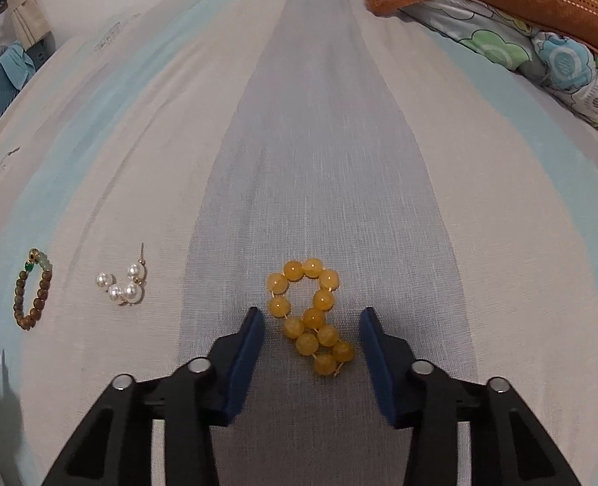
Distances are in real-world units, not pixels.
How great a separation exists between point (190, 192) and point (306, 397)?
13.9 cm

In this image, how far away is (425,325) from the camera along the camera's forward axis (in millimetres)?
119

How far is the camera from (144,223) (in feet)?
0.505

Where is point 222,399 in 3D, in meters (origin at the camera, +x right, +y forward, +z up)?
(-0.022, 0.066, -0.044)

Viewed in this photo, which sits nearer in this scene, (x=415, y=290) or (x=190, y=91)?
(x=415, y=290)

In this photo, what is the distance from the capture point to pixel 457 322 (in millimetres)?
118

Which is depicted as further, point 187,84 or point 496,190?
point 187,84

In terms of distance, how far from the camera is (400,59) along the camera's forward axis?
27.6 cm

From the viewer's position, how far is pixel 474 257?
5.31 inches

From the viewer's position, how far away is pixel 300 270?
0.432 feet

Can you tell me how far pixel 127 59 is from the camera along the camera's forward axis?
34.6 cm

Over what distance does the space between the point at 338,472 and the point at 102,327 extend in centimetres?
14.7

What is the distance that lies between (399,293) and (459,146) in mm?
146

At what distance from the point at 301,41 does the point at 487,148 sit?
28.4 centimetres

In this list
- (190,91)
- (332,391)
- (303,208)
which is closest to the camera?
(332,391)

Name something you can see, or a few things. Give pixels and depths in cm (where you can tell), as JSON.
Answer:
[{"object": "floral quilt", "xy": [569, 65]}, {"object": "pearl earrings", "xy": [126, 286], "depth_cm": 12.8}, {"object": "wooden bracelet", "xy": [32, 290]}, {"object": "yellow bead bracelet", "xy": [312, 316]}]

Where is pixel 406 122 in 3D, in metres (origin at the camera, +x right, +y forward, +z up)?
(0.089, 0.198, 0.102)

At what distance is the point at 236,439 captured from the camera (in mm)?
96
